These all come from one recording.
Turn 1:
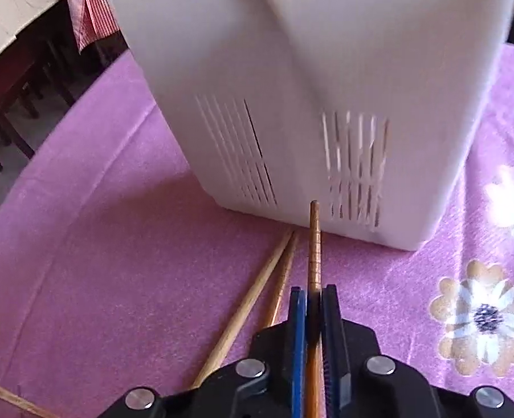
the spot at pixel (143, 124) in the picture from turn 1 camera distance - 29.6 centimetres
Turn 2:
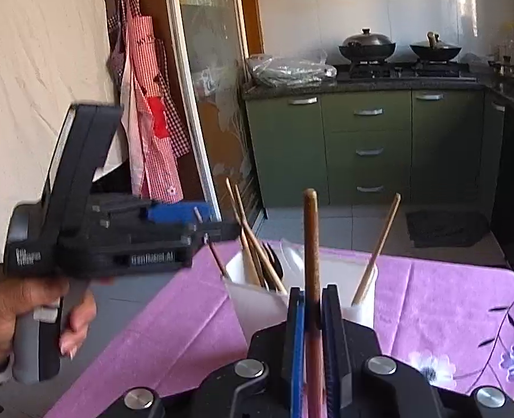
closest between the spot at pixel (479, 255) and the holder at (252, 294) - the holder at (252, 294)
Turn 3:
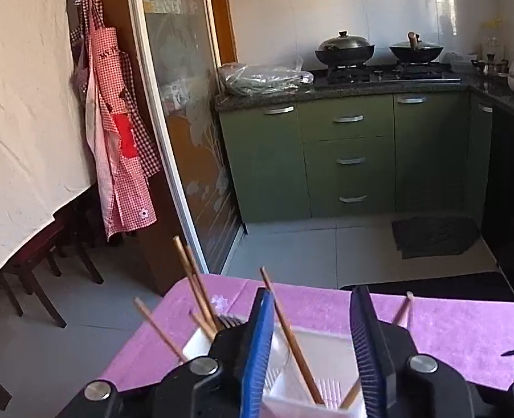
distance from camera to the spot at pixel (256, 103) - 171.0 centimetres
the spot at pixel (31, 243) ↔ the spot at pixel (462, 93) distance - 230.8 centimetres
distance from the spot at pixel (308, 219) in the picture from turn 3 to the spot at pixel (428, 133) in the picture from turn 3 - 82.0 centimetres
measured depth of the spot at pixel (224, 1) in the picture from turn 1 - 9.6 centimetres
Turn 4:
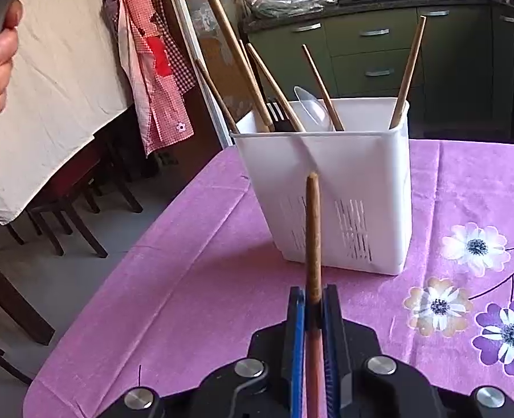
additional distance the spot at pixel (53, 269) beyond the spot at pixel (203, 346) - 159.2 centimetres
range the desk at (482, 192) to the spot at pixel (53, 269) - 223.8 centimetres
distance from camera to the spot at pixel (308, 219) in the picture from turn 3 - 198.8 centimetres
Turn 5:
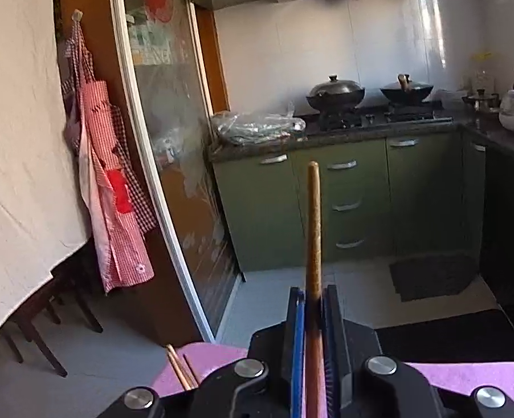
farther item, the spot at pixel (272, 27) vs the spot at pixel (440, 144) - the spot at pixel (272, 27)
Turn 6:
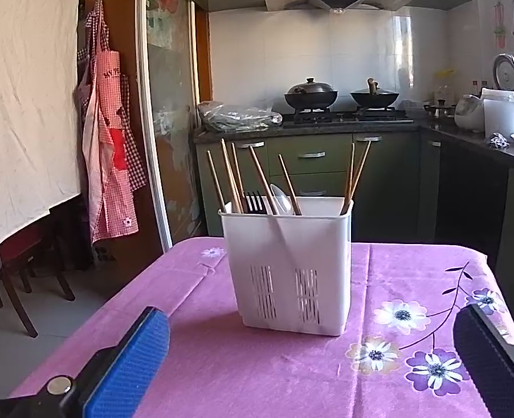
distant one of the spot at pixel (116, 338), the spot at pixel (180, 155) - the spot at pixel (180, 155)
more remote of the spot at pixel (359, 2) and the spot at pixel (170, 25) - the spot at pixel (359, 2)
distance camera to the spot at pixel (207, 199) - 207.0 centimetres
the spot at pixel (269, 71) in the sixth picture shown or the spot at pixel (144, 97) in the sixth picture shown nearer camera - the spot at pixel (144, 97) in the sixth picture shown
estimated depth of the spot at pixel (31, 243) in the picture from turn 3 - 156.0 centimetres
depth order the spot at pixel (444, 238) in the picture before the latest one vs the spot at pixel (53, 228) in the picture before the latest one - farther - the spot at pixel (444, 238) in the picture before the latest one
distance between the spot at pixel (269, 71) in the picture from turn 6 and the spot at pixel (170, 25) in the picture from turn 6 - 86.3 centimetres
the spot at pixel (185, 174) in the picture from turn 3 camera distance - 144.3 centimetres
